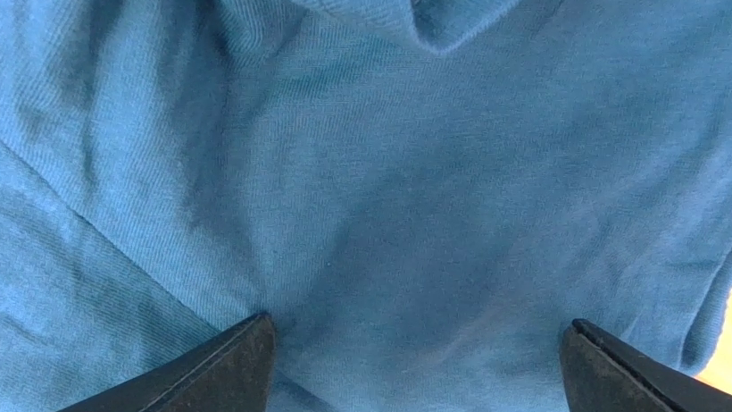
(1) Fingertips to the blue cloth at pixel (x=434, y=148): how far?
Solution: Around 0.047 m.
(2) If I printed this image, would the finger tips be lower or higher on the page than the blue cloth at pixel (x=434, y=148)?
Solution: Lower.
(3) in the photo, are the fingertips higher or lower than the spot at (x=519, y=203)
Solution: Lower.
